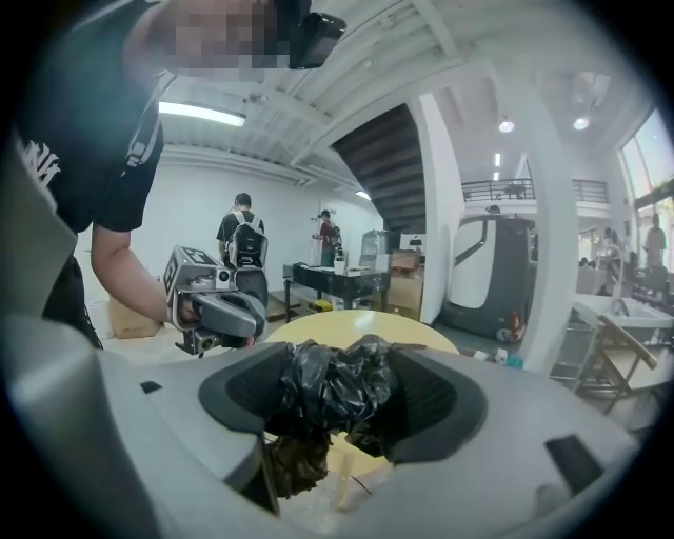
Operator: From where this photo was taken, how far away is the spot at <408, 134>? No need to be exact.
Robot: ~161 centimetres
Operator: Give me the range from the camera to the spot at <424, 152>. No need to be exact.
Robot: ~113 centimetres
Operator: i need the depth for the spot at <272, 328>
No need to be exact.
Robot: ~199 centimetres
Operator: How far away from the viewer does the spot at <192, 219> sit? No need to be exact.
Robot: ~204 centimetres
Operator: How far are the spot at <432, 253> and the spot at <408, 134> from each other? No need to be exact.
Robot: ~166 centimetres
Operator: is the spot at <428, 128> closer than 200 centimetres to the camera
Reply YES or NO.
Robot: YES
